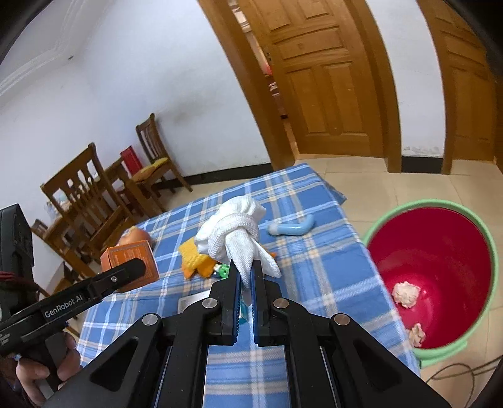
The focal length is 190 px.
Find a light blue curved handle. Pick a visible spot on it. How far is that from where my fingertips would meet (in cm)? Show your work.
Where the fingertips would meet: pixel (248, 268), depth ≈ 12.9 cm
Light blue curved handle: pixel (275, 228), depth ≈ 27.8 cm
Forward = object depth − fingertip depth = 27.8 − 12.9 = 14.9 cm
Right of the fingertips ≈ 3.9 cm
Down from the fingertips ≈ -1.7 cm
Total distance = √(forward² + right² + down²) = √(14.9² + 3.9² + (-1.7)²) = 15.5 cm
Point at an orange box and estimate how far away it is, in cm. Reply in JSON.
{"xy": [116, 255], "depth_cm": 14.7}
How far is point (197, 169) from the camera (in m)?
1.896
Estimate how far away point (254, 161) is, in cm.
155.4
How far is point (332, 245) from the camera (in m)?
0.235
